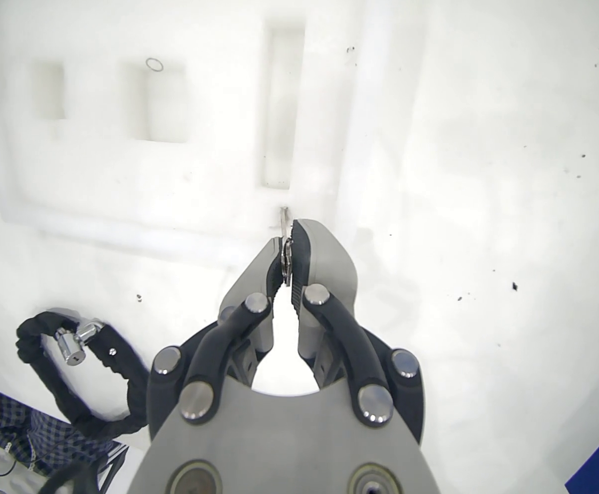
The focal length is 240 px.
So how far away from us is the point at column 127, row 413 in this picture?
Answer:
32.6 centimeters
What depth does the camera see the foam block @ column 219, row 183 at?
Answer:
16.2 centimeters
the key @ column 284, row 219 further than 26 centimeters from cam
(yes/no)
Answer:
no
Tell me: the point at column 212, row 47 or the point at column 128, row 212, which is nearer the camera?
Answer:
the point at column 212, row 47
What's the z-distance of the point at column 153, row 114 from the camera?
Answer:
15.4 centimeters
